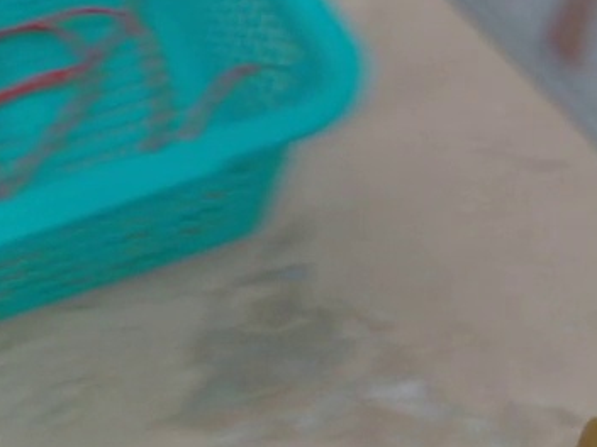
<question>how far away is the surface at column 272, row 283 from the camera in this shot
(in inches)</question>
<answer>12 inches</answer>
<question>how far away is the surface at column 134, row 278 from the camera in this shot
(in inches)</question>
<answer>12 inches</answer>
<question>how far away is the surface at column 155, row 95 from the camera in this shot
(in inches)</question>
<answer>14 inches</answer>
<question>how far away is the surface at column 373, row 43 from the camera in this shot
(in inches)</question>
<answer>16 inches</answer>
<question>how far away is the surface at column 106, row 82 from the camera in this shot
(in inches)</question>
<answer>15 inches</answer>
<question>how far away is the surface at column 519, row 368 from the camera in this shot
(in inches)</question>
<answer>11 inches</answer>
